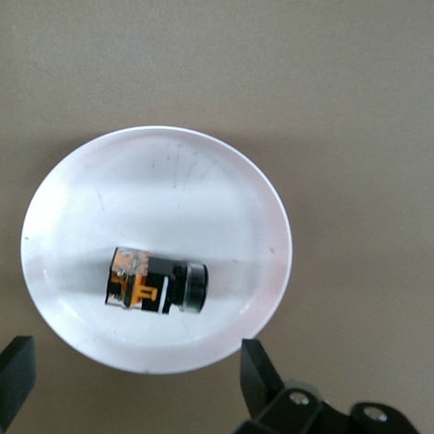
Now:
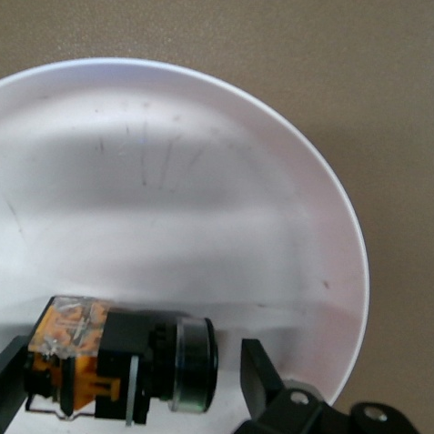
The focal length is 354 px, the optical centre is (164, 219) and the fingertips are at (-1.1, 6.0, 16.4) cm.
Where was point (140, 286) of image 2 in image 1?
[166, 244]
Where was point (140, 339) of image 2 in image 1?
[168, 269]
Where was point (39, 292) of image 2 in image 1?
[108, 244]
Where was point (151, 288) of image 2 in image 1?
[172, 246]
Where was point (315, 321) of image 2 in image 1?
[264, 271]
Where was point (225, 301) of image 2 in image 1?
[214, 256]
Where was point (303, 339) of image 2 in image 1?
[257, 281]
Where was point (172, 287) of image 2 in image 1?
[184, 246]
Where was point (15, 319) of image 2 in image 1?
[93, 258]
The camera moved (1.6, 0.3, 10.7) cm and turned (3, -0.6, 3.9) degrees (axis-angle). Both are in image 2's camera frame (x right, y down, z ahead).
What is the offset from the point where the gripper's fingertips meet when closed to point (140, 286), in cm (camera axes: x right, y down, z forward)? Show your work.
Same point in image 1: (166, 244)
Lens distortion: small
With the camera's turn undone = (166, 244) rotated by (-3, 0.6, -3.9) degrees = (172, 262)
Parallax in x = 172 - 140 = 32 px
Pixels from centre = 172 - 164 = 8 px
Depth = (focal length * move right - pixels from centre * move ahead) / parallax = (354 * 1.6 - 8 * 10.7) / 32 = (566.4 - 85.6) / 32 = 480.8 / 32 = 15.0 cm
Right of the camera = (x - centre x) * depth / focal length = (140 - 164) * 15.0 / 354 = -1.0 cm
Down from the camera = (y - centre y) * depth / focal length = (286 - 219) * 15.0 / 354 = 2.8 cm
From the fingertips = (right, down, depth) - fingertips = (-1.0, 2.8, 15.0) - (-1.1, 6.0, 16.4) = (0.1, -3.2, -1.4) cm
Would closing now pinch that exact spot? no
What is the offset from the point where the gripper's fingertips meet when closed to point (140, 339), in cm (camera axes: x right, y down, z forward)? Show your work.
Same point in image 1: (168, 269)
Lens distortion: small
With the camera's turn undone = (168, 269) rotated by (-3, 0.6, -3.9) degrees = (176, 288)
Parallax in y = 288 - 339 = -51 px
Pixels from centre = 288 - 219 = 69 px
Depth = (focal length * move down - pixels from centre * move ahead) / parallax = (354 * 0.3 - 69 * 10.7) / (-51) = (106.2 - 738.3) / (-51) = -632.1 / (-51) = 12.4 cm
Right of the camera = (x - centre x) * depth / focal length = (140 - 164) * 12.4 / 354 = -0.8 cm
Down from the camera = (y - centre y) * depth / focal length = (339 - 219) * 12.4 / 354 = 4.2 cm
From the fingertips = (right, down, depth) - fingertips = (-0.8, 4.2, 12.4) - (-1.1, 6.0, 16.4) = (0.3, -1.8, -4.0) cm
Would closing now pinch that exact spot? no
